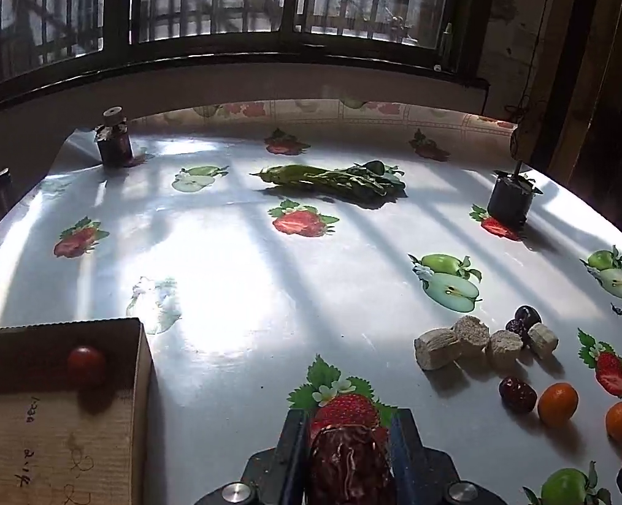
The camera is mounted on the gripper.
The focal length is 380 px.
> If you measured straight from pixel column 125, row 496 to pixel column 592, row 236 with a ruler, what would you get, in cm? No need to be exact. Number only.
62
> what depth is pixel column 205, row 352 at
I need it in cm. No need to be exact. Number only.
26
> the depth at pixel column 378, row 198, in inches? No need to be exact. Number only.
19
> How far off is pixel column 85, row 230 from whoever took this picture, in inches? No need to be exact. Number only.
16
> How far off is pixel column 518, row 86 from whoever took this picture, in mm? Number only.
1280
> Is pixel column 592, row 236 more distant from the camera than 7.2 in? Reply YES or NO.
YES
